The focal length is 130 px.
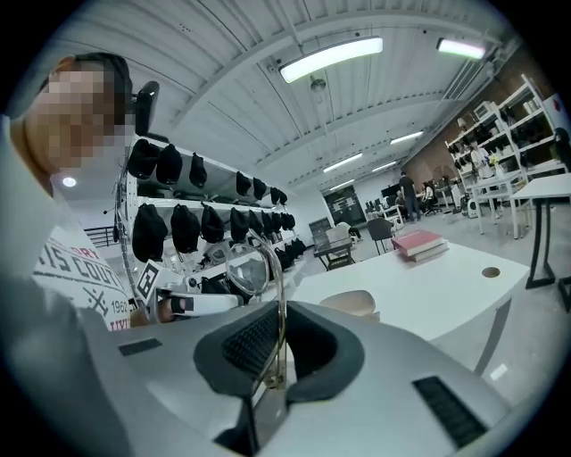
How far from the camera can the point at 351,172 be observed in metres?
4.322

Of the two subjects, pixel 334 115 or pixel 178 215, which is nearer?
pixel 178 215

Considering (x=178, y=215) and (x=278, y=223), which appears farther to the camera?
(x=278, y=223)

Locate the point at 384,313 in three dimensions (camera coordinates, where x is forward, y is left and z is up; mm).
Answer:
(283, -265, -219)

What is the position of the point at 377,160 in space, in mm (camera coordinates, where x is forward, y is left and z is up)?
(4138, -3463, 2726)

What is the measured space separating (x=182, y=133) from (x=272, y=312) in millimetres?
2349

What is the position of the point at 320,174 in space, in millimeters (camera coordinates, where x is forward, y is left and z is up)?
(4141, -1144, 1904)

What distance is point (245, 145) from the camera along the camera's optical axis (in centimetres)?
216.4

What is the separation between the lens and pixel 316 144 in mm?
2807

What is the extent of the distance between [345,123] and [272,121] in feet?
4.805

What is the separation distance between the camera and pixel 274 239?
1.834m

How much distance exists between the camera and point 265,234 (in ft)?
4.444

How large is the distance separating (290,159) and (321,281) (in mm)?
3229

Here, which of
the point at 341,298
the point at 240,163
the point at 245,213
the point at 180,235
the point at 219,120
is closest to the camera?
the point at 341,298

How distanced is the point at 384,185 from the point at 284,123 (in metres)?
4.299

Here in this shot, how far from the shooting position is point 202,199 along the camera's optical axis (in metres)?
0.983

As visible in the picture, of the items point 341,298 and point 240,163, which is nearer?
point 341,298

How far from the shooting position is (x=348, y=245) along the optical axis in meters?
1.876

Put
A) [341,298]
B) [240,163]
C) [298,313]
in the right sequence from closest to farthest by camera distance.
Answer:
[298,313] → [341,298] → [240,163]

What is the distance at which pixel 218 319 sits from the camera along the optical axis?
0.226 feet

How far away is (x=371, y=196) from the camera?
172.76 inches

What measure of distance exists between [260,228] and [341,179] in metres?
4.305

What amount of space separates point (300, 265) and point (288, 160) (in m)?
2.621
